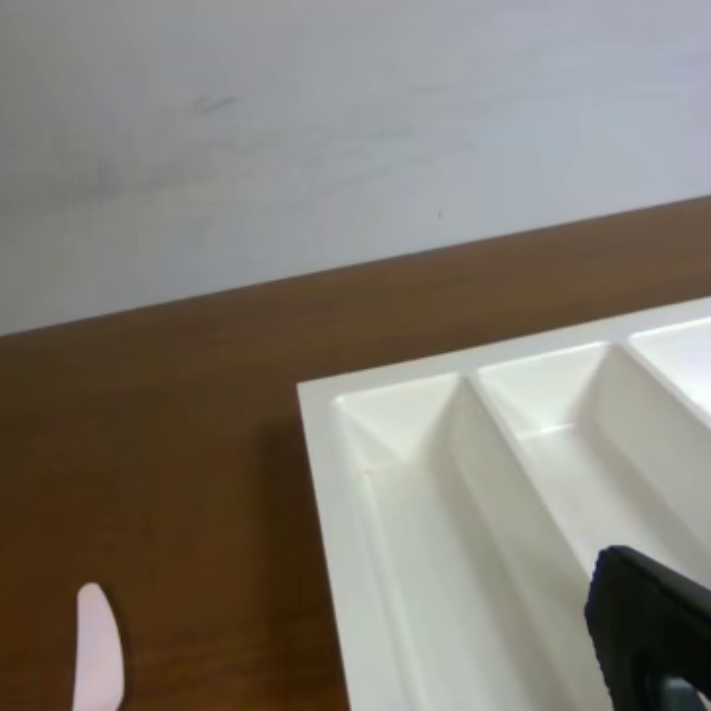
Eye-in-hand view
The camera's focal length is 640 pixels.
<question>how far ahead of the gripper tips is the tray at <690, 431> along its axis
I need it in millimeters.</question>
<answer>170 mm.</answer>
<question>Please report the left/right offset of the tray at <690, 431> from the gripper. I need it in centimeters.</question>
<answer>Right 17.8 cm.</answer>
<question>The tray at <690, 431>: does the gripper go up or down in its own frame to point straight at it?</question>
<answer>Down.</answer>
